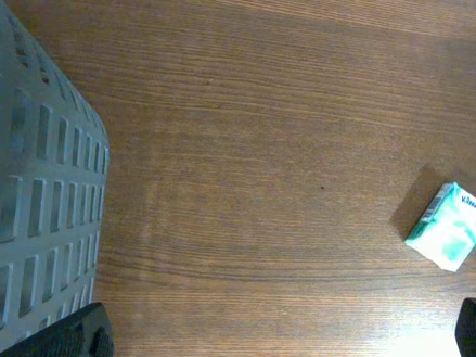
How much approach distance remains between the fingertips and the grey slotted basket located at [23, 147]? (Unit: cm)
About 7.2 cm, forward only.
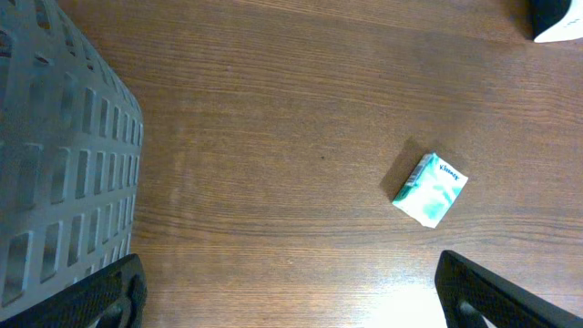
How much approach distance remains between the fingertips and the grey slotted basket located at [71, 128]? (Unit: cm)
About 7.2 cm, forward only.
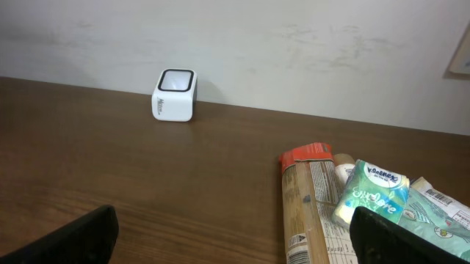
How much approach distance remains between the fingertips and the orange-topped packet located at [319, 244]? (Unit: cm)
About 9.6 cm, forward only.
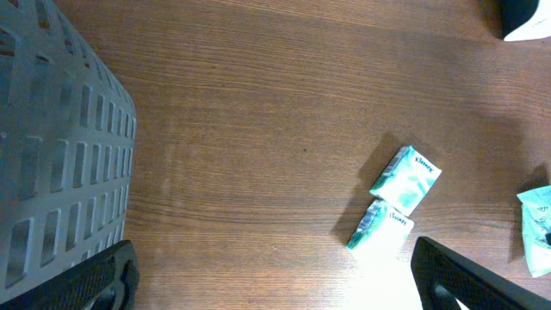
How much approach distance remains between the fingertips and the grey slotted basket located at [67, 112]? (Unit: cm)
About 7.2 cm, forward only.
